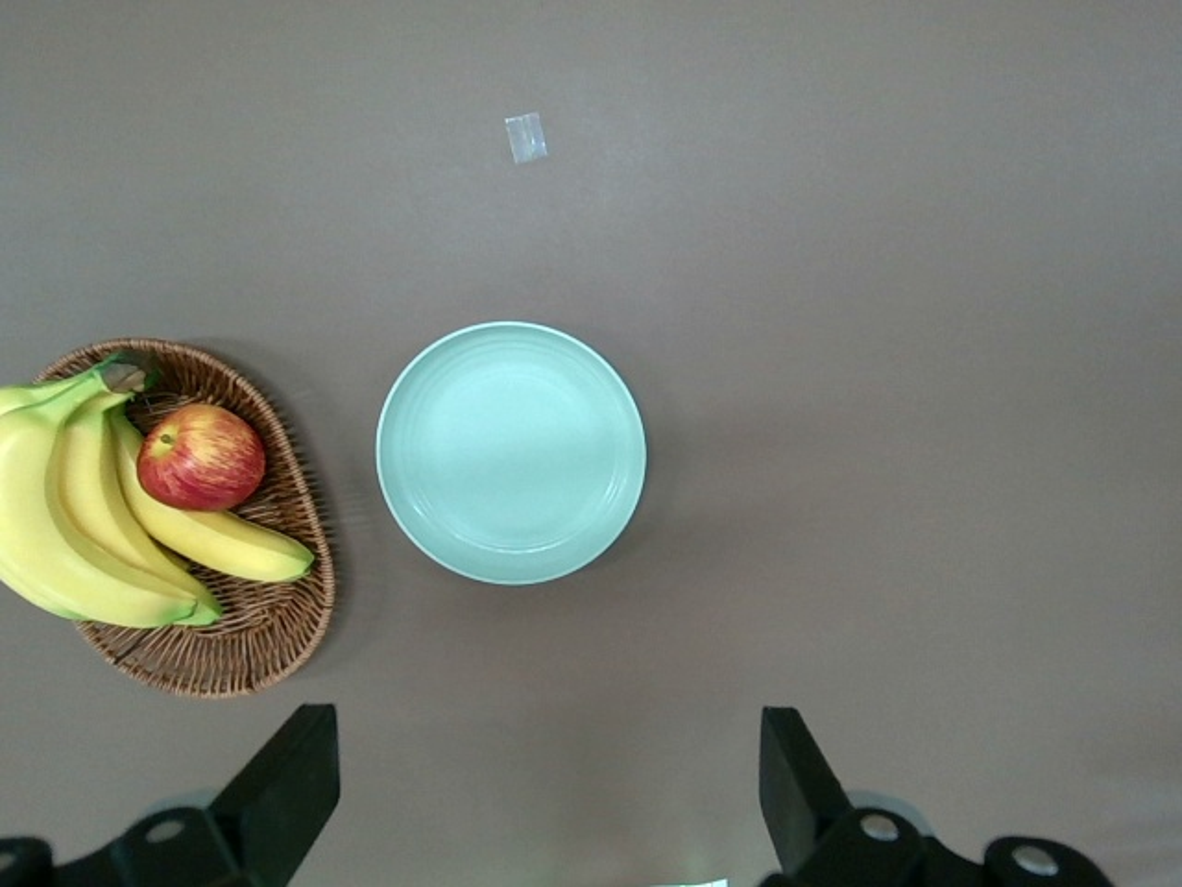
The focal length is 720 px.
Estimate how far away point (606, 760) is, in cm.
61.2
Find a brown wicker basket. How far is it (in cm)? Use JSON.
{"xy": [272, 623], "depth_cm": 56.4}
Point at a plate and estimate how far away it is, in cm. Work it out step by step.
Position in the image: (510, 433)
Endpoints: (377, 452), (645, 452)
Apparent size = 645 - 377 = 268 px
Physical size ~ 19.7 cm
Depth = focal length * physical size / apparent size = 720 * 19.7 / 268 = 52.9 cm
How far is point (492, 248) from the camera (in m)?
0.52
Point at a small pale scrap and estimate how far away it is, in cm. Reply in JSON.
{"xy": [527, 139], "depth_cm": 50.1}
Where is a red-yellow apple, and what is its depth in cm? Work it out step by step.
Position in the image: (204, 461)
Endpoints: (201, 403), (201, 509)
Apparent size = 509 - 403 = 106 px
Physical size ~ 7.2 cm
Depth = focal length * physical size / apparent size = 720 * 7.2 / 106 = 48.9 cm
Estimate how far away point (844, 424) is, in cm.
55.2
